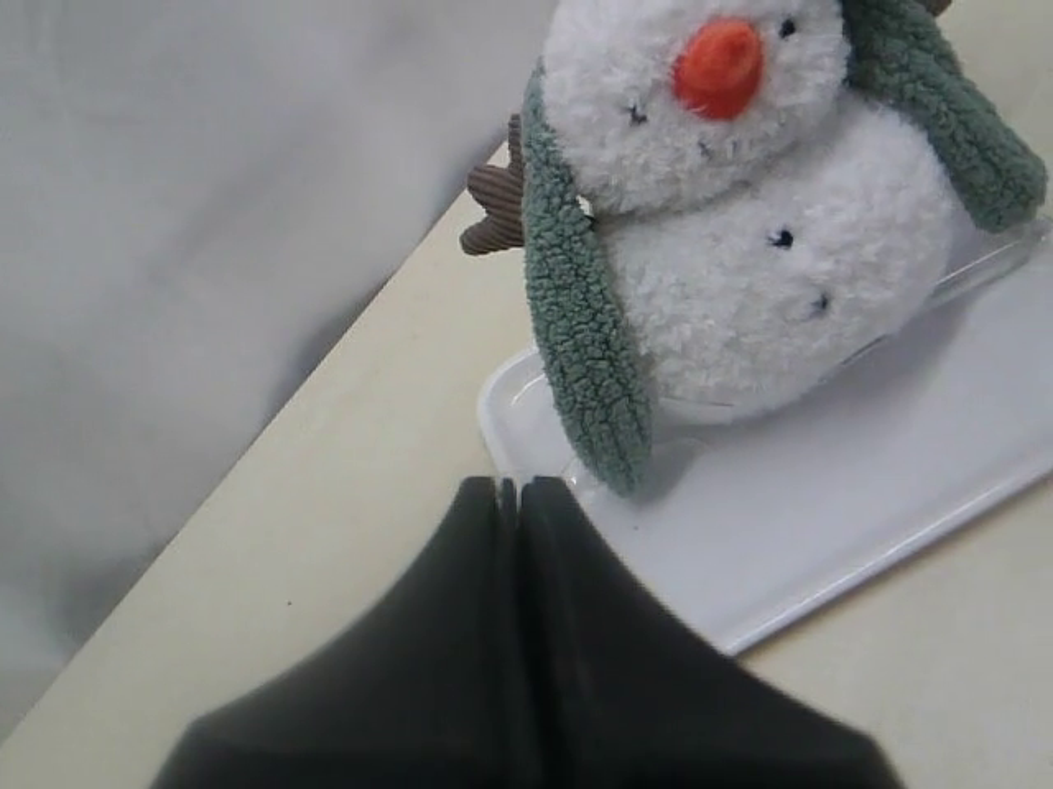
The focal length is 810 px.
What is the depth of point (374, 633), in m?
0.07
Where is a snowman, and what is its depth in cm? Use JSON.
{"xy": [744, 176], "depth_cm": 29.5}
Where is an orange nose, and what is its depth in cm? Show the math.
Position in the image: (718, 69)
Opposite edges: (688, 45), (755, 90)
Size in the image = sqrt((755 - 688)^2 + (90 - 45)^2) = 81 px
Physical size: about 2.7 cm
Depth = focal length * physical size / size in the image = 810 * 2.7 / 81 = 27.0 cm
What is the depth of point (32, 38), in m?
0.39
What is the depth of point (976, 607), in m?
0.28
